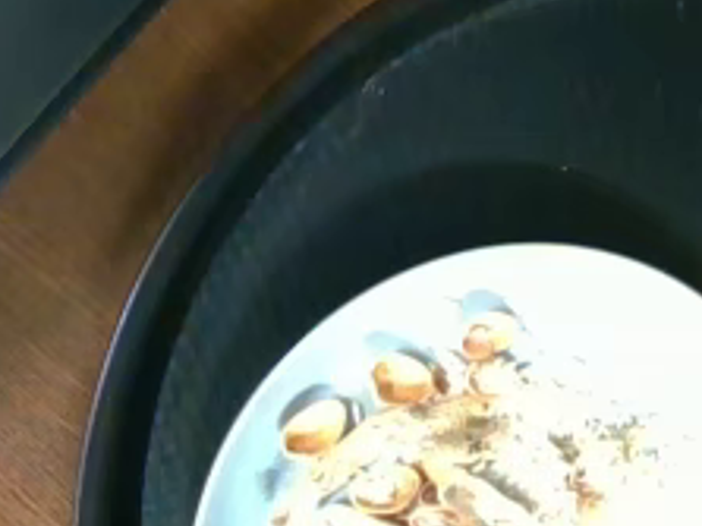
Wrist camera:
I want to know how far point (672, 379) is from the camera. 30.9 cm or so.
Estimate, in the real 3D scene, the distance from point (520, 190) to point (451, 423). The distance is about 7.1 cm.
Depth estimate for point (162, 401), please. Approximately 29.4 cm.
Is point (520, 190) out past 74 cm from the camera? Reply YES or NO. NO
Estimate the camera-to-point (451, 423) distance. I'd say 30.0 cm.
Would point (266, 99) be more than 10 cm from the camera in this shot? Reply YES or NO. YES
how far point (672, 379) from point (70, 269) My estimate is 17.9 cm.
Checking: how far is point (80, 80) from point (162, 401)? Around 9.0 cm, point to point.
